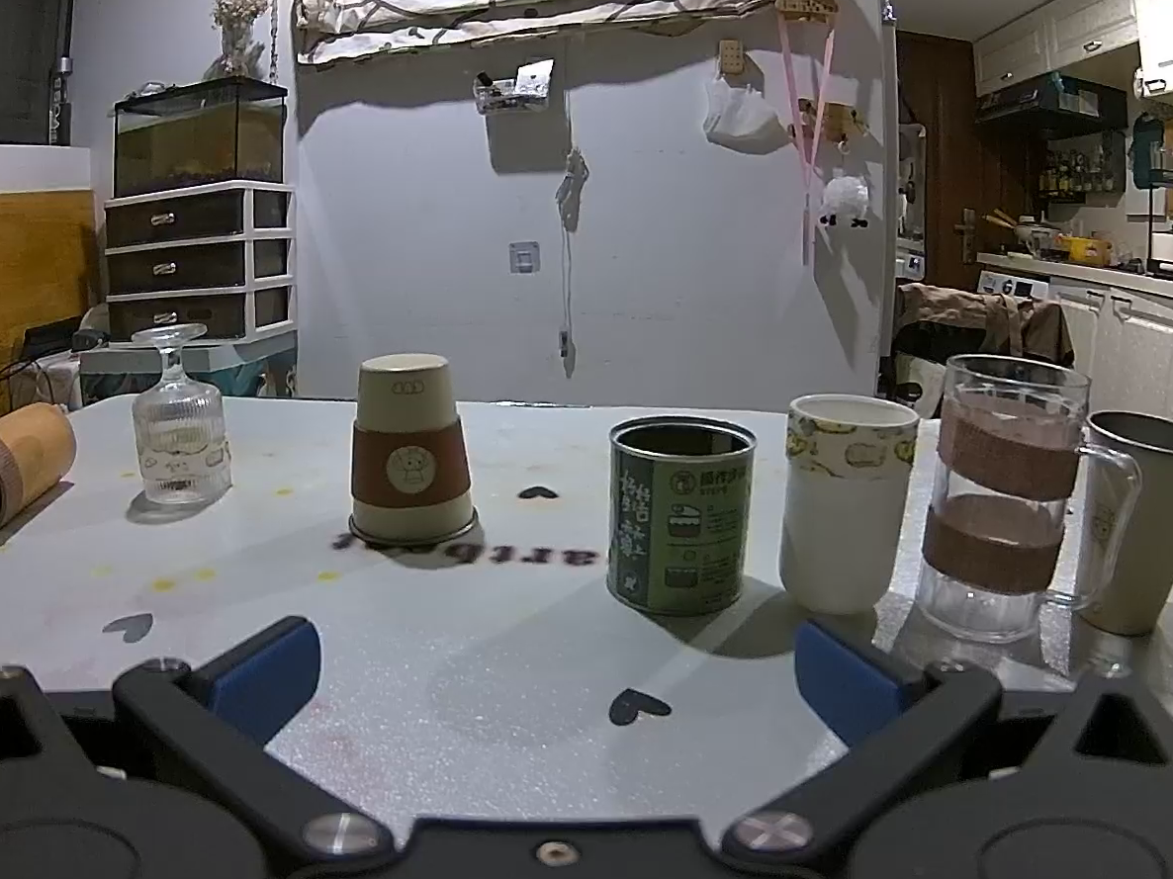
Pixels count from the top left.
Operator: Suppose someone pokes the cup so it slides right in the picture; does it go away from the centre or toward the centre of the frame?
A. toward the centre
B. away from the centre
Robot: B.
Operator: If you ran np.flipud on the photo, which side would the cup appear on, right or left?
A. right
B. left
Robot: A.
